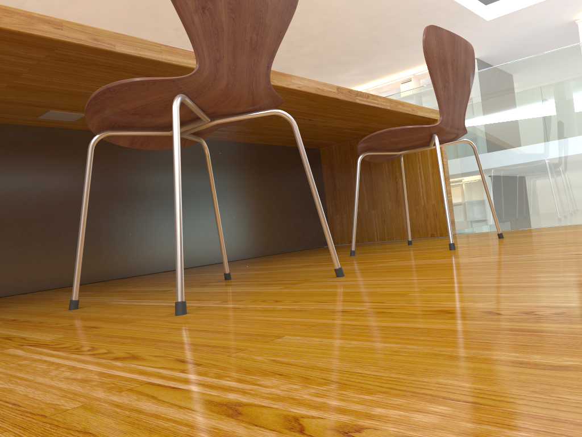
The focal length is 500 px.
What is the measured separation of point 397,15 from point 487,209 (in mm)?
5182

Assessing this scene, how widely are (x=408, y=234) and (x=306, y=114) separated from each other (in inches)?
24.6

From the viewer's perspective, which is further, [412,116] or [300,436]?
[412,116]

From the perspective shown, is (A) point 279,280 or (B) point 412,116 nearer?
(A) point 279,280

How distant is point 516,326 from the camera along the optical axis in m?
0.45

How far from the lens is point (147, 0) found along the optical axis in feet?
19.5

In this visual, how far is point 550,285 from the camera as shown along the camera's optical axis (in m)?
0.66

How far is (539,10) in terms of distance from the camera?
694 centimetres

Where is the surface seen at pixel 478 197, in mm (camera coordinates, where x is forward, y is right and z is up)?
(2424, 901, 100)

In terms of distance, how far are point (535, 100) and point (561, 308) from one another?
2.03 metres

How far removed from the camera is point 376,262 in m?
1.33

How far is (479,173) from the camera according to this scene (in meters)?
2.42

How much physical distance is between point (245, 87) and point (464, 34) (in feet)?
24.7

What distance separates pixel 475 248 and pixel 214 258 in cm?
117

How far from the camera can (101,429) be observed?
1.00 ft

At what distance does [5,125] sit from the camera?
1.65 metres

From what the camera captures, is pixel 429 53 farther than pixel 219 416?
Yes

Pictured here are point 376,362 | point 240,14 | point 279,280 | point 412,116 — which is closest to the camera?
point 376,362

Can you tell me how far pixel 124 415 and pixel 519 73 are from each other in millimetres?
2406

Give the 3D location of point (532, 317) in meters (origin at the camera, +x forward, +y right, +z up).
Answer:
(0.48, 0.23, -0.09)

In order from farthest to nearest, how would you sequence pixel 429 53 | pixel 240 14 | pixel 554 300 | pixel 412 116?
pixel 412 116
pixel 429 53
pixel 240 14
pixel 554 300

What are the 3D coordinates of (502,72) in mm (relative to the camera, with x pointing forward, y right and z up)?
(2334, 978, 675)

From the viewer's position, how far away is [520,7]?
22.4 feet
